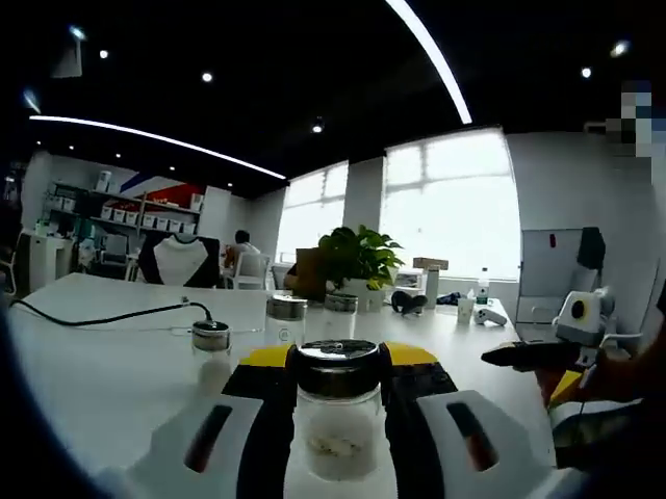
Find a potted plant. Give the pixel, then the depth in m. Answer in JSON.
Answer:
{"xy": [359, 259], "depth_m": 0.928}

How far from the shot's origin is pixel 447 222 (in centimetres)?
221.7

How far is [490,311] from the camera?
2.056 ft

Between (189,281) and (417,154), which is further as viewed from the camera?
(417,154)

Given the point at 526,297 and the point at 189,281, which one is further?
the point at 526,297

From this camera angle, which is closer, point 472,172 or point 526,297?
point 526,297

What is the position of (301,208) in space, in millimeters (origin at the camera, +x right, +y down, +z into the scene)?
(-733, -749, 4011)

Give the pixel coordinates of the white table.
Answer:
[114, 374]

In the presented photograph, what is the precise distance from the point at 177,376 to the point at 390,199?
285.2 cm

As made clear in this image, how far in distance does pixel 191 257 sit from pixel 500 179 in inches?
108.57

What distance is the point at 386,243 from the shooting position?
0.960m

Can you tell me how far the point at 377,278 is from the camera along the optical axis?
953 millimetres

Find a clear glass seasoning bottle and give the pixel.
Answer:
(335,431)

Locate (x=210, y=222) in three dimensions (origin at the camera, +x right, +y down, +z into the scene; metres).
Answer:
(-2.969, -0.583, 4.365)

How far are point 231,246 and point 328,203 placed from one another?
67.47 inches

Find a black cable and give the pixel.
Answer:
(103,320)

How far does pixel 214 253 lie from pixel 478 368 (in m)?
1.156

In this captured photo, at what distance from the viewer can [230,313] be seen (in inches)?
22.27

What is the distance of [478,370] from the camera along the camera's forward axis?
0.952 feet

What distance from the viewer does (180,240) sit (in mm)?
929

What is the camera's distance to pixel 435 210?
2338 millimetres
